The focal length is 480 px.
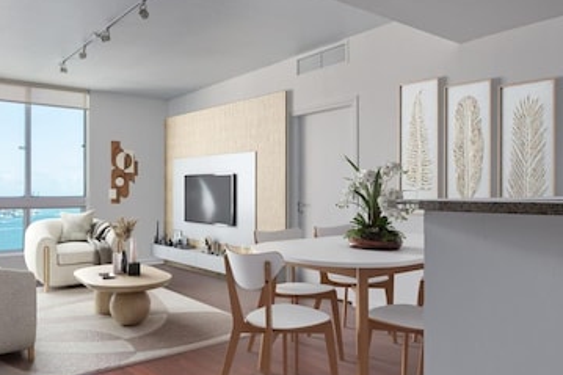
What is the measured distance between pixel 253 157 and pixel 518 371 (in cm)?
477

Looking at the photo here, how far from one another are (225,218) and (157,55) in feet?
7.37

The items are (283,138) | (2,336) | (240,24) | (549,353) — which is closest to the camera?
(549,353)

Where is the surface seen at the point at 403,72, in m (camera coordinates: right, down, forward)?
(1.06, -1.00, 4.39)

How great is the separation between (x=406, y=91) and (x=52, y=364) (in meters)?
3.51

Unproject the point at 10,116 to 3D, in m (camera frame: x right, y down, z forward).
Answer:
(-3.81, -0.99, 6.45)

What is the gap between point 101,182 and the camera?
276 inches

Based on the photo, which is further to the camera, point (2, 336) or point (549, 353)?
point (2, 336)

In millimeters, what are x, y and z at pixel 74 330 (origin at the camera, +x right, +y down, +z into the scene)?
(-1645, 1130, 3650)

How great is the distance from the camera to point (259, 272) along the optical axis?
2211 millimetres

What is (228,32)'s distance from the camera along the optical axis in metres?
4.56

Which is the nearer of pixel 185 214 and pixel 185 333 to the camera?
pixel 185 333

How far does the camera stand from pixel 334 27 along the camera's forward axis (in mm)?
4522

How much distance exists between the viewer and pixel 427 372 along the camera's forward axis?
5.15ft

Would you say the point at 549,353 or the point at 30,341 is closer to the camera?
the point at 549,353

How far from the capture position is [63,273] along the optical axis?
515 centimetres

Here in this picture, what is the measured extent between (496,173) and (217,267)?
361 cm

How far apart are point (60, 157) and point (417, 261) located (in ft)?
19.7

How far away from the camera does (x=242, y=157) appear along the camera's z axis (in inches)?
242

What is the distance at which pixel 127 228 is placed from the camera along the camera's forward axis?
169 inches

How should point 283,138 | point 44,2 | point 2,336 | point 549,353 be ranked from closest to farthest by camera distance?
1. point 549,353
2. point 2,336
3. point 44,2
4. point 283,138

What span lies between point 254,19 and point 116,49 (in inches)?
66.3

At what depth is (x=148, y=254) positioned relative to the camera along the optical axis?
24.5 feet
